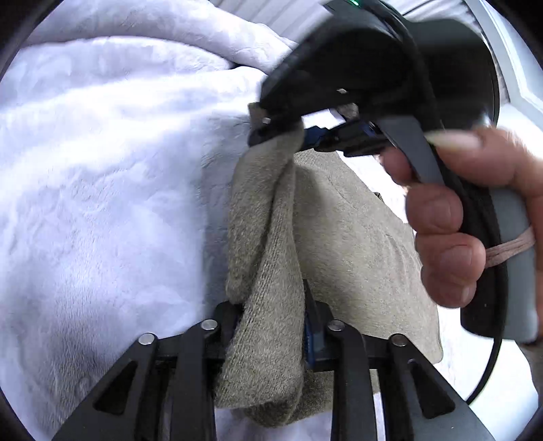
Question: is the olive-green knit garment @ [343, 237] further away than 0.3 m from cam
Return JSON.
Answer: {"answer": false}

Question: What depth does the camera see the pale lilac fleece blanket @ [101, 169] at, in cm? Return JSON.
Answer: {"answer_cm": 7.3}

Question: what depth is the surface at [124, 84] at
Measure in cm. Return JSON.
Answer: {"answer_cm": 10.1}

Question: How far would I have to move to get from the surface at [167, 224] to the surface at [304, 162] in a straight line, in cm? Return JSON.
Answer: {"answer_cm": 15.4}

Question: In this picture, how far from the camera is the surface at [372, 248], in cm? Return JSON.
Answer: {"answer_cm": 20.8}

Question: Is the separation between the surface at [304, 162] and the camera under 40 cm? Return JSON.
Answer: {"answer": true}

